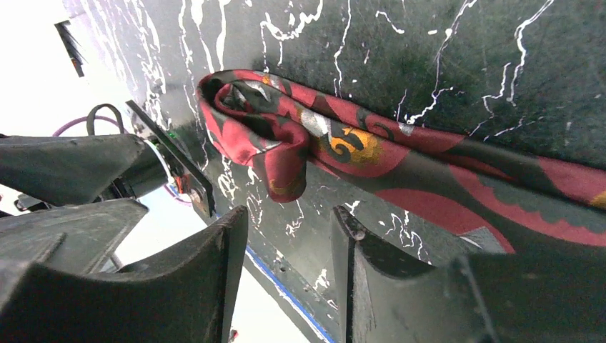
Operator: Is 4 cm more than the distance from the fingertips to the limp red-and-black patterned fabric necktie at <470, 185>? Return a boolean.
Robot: False
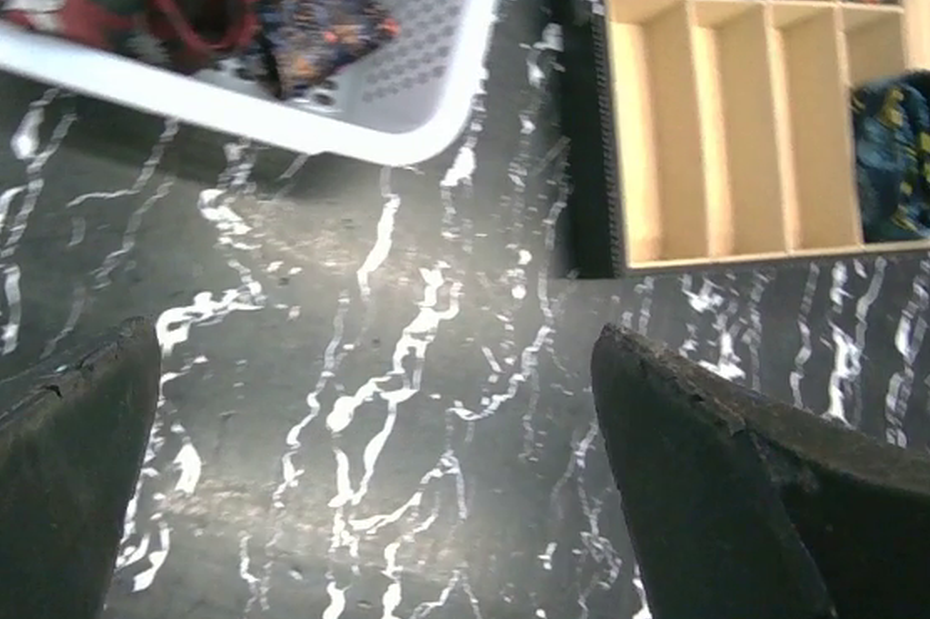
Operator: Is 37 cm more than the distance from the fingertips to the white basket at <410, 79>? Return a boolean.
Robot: True
